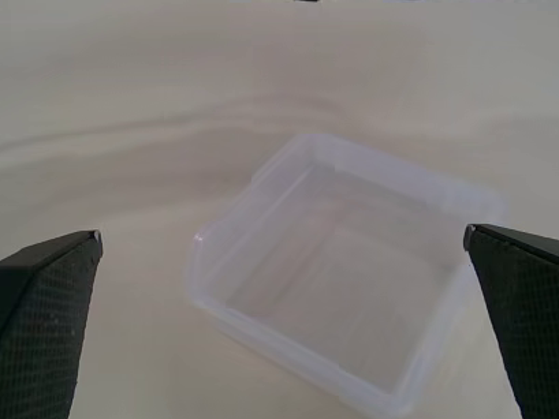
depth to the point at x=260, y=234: 10.9 inches
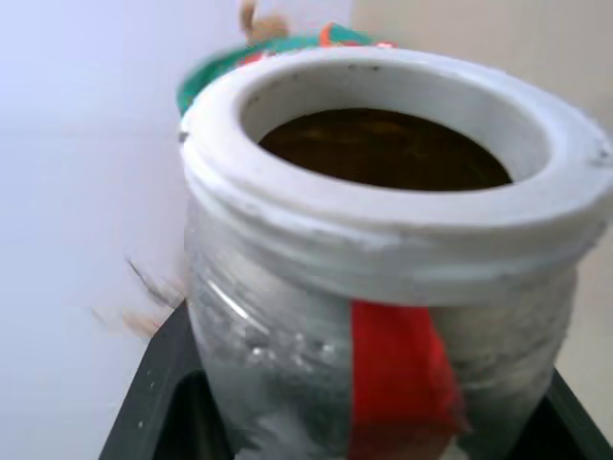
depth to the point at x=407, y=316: 3.1 inches
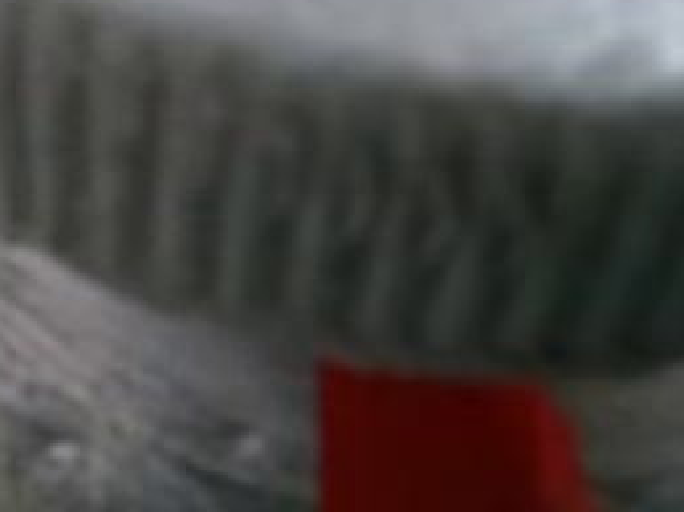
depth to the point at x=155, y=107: 1.9 inches
